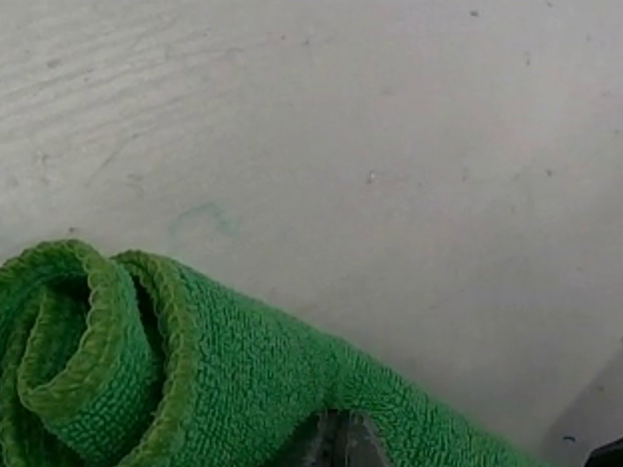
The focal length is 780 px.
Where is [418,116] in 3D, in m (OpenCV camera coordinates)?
(0.027, -0.029, 0.197)

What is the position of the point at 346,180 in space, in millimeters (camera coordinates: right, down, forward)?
(8, -12, 184)

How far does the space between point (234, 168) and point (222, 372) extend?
5.8 cm

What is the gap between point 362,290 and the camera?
184 millimetres

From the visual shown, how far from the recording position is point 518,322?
209mm

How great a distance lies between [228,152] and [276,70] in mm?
23

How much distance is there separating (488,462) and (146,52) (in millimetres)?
109

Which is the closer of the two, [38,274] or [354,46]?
[38,274]

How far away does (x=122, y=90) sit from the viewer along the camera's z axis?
0.524ft

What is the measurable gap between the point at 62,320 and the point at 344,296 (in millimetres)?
69

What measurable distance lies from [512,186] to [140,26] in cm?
10.6

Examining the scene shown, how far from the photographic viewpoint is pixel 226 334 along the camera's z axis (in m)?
0.128

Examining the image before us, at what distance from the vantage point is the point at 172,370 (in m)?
0.120

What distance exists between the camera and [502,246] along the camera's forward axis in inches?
8.18

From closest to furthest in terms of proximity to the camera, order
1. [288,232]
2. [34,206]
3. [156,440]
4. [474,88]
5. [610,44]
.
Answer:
[156,440]
[34,206]
[288,232]
[474,88]
[610,44]

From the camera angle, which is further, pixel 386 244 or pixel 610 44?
pixel 610 44

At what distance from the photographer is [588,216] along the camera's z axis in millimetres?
227

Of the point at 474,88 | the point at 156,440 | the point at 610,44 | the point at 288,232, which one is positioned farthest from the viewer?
the point at 610,44

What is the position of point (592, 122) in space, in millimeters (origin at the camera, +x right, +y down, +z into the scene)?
(85, -33, 231)

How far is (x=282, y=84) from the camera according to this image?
17.8 cm

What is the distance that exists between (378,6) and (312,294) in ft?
0.239

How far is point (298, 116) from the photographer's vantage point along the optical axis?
0.179 m

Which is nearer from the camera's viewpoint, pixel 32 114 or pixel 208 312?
pixel 208 312
